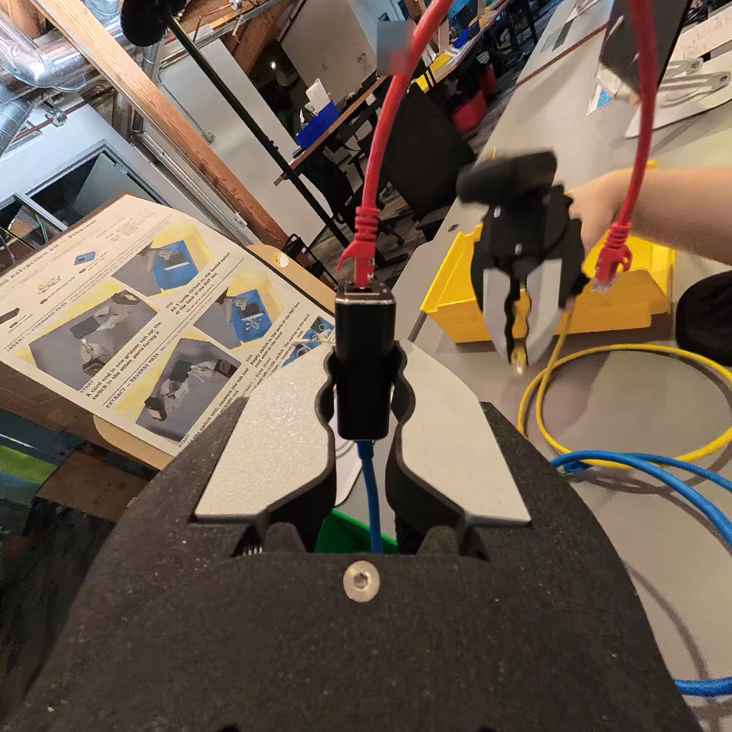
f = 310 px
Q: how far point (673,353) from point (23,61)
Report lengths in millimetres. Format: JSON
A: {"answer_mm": 3663}
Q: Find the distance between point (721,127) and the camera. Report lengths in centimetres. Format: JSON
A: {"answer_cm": 54.1}
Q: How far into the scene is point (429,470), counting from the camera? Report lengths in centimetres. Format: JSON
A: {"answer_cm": 7.2}
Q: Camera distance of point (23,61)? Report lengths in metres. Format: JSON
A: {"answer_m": 2.016}
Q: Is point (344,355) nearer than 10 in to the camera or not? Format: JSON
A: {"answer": true}
